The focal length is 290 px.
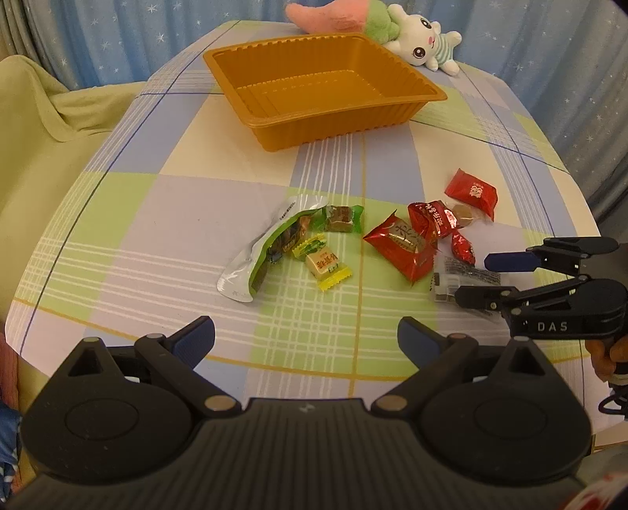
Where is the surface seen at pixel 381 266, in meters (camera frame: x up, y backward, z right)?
(-0.016, -0.255, 0.066)

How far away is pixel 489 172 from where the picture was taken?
350 millimetres

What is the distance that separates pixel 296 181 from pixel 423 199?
14.2 cm

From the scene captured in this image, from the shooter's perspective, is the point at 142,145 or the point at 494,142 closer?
the point at 142,145

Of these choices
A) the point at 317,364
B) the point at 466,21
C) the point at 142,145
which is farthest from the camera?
the point at 466,21

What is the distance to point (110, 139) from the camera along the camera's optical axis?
0.315 metres

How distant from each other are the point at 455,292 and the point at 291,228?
14.8cm

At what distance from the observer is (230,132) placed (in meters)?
0.332

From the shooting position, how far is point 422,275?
0.243 metres

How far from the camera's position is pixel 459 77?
529mm

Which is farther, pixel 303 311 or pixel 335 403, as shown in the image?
pixel 303 311

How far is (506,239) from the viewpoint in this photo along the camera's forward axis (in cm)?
28.9

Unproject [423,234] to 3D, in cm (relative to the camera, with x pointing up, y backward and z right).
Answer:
(1.4, -25.7, 10.8)

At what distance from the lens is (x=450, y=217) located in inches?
10.84

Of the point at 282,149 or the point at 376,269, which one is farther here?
the point at 282,149

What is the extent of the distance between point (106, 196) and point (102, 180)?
0.103 ft

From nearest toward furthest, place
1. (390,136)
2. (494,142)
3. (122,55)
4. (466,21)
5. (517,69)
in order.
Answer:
(390,136), (494,142), (466,21), (517,69), (122,55)

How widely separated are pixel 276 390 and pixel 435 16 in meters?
0.939

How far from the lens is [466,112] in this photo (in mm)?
433

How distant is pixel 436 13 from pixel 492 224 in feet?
2.324

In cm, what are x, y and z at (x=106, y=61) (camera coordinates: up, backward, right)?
(70.2, -72.8, -74.9)

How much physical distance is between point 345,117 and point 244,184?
0.135 metres

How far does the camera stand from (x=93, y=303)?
0.679 feet
